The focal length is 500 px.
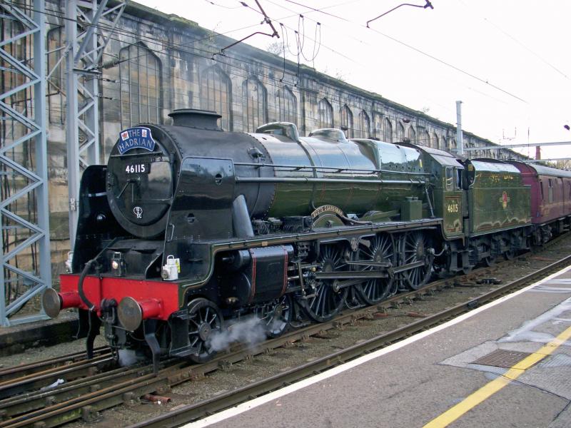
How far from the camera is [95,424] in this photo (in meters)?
4.55

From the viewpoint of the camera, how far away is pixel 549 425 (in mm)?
3939

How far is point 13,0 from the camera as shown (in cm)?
1040

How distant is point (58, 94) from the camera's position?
1168 centimetres

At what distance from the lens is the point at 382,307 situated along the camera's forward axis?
8.89 m

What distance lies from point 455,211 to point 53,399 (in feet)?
30.5

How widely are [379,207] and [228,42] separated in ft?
28.8

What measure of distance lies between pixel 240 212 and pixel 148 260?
134 centimetres

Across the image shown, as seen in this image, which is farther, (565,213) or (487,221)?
(565,213)

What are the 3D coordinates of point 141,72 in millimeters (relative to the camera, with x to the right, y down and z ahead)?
(-3937, -3878, 13609)

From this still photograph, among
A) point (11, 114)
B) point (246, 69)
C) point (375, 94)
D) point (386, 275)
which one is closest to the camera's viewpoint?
point (11, 114)

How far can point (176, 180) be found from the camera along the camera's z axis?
5844 millimetres

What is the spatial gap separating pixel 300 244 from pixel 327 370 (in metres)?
2.00

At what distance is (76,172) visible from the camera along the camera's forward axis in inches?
347

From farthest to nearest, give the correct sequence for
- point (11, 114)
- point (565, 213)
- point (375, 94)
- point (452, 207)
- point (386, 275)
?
point (375, 94) > point (565, 213) > point (452, 207) > point (386, 275) > point (11, 114)

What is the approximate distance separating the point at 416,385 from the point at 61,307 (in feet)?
14.3

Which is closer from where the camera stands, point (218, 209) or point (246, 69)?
point (218, 209)

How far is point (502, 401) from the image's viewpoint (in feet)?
14.5

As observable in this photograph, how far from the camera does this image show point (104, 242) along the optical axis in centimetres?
683

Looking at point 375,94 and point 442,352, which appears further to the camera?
point 375,94

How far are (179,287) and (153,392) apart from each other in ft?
3.73

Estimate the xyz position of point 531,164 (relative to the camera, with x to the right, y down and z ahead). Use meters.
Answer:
(9.25, -1.87, 18.70)

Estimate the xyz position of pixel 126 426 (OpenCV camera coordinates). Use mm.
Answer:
(-1399, 1870, 4379)
